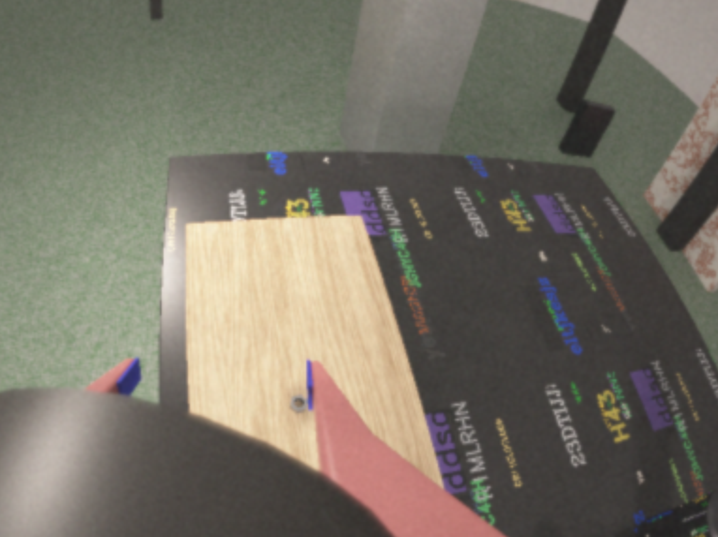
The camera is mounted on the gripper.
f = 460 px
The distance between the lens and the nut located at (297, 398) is 456 millimeters.
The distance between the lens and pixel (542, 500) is 412 millimeters.
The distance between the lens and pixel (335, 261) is 574 millimeters.
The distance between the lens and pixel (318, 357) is 492 millimeters.
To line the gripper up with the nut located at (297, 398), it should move 27 millimeters to the right and 159 millimeters down.
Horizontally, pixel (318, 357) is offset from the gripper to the right.
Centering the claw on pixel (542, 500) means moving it 283 millimeters to the right and 255 millimeters down.
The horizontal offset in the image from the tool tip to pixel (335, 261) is 75 millimeters to the right.
